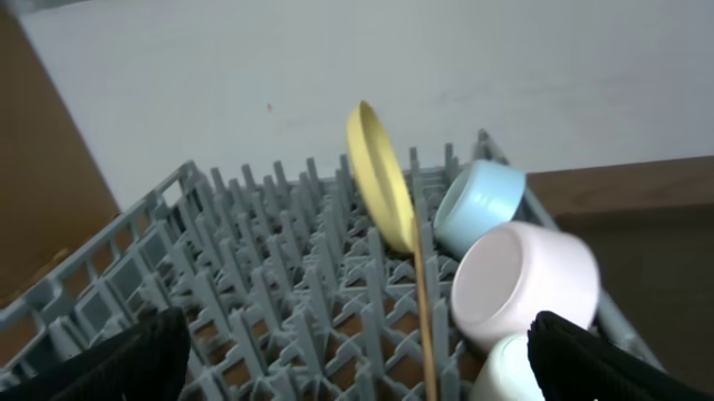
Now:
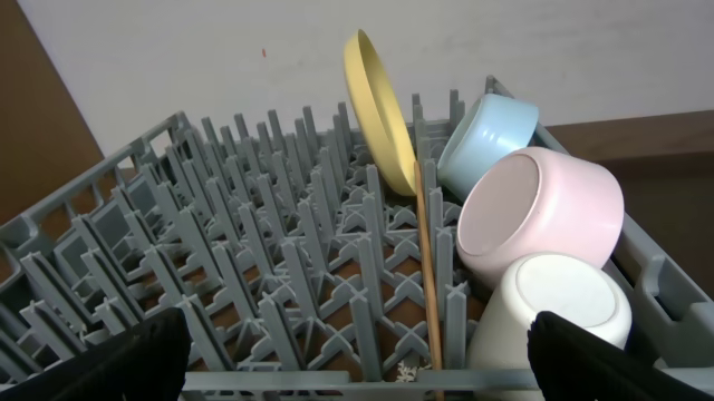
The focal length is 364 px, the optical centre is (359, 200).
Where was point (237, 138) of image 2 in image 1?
[243, 188]
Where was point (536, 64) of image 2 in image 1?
[525, 116]
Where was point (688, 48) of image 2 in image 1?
[664, 103]
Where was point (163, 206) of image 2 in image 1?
[175, 258]
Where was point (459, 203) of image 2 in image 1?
[454, 259]
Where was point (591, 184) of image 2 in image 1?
[570, 261]
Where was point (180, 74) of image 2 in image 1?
[190, 126]
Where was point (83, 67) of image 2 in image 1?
[99, 120]
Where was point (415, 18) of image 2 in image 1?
[411, 76]
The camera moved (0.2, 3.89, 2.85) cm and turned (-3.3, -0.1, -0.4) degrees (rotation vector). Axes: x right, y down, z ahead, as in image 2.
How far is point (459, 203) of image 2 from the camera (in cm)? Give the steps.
Match in image 1: (454, 259)
Lens distortion: small
Without the rotation = (454, 259) rotated by (3.3, 0.1, 0.4) degrees = (454, 238)
Parallax in y = 238 - 203 = 35 px
Pixels from centre = 238 - 200 = 38 px
Depth = (focal length × move down - pixels from centre × move ahead) / parallax = (364 × 3.89 - 38 × 2.85) / 35 = (1415.96 - 108.3) / 35 = 1307.66 / 35 = 37.4 cm
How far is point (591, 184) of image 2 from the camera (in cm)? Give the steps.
Match in image 1: (570, 261)
Lens distortion: small
Without the rotation = (570, 261) rotated by (3.3, 0.1, 0.4) degrees = (569, 241)
Parallax in y = 241 - 184 = 57 px
Pixels from centre = 241 - 200 = 41 px
Depth = (focal length × move down - pixels from centre × move ahead) / parallax = (364 × 3.89 - 41 × 2.85) / 57 = (1415.96 - 116.85) / 57 = 1299.11 / 57 = 22.8 cm
